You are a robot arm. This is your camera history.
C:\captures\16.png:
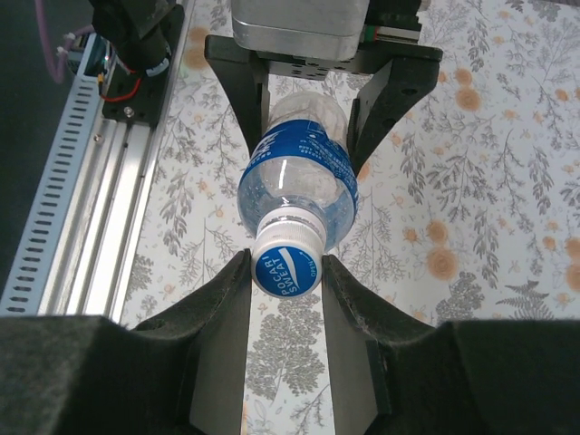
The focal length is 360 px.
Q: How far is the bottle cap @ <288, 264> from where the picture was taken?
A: Along the camera's viewing axis, the bottle cap @ <288, 264> is 139mm out.
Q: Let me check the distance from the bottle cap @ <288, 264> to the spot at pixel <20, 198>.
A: The bottle cap @ <288, 264> and the spot at pixel <20, 198> sit about 430mm from each other.
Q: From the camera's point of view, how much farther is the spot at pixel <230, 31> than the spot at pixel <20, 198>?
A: With the spot at pixel <20, 198> set to zero depth, the spot at pixel <230, 31> sits at 102mm.
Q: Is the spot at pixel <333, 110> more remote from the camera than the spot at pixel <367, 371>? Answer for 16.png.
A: yes
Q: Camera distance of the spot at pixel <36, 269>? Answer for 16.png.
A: Seen from the camera, the spot at pixel <36, 269> lies at a depth of 401mm.
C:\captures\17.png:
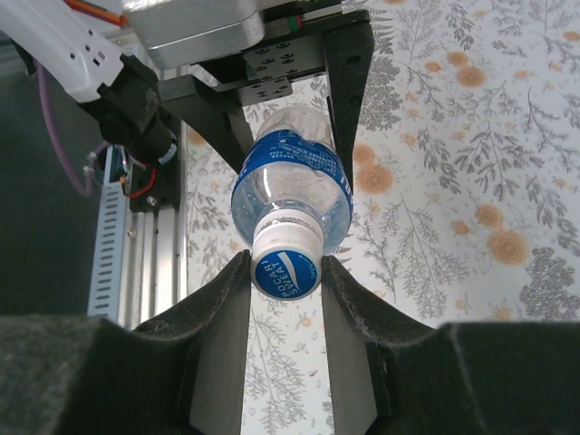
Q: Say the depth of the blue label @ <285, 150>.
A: The distance between the lens and the blue label @ <285, 150> is 178mm.
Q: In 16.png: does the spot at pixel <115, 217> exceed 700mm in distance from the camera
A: no
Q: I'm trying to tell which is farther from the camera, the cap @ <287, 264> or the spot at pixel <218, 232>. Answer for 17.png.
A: Checking the cap @ <287, 264> against the spot at pixel <218, 232>, the farther from the camera turns out to be the spot at pixel <218, 232>.
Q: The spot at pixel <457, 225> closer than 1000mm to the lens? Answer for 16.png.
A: yes
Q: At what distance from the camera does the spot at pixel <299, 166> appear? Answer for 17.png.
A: The camera is separated from the spot at pixel <299, 166> by 170mm.
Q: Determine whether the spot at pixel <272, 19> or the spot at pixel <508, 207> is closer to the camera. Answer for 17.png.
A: Comparing how far the spot at pixel <272, 19> and the spot at pixel <508, 207> are from the camera, the nearer is the spot at pixel <272, 19>.
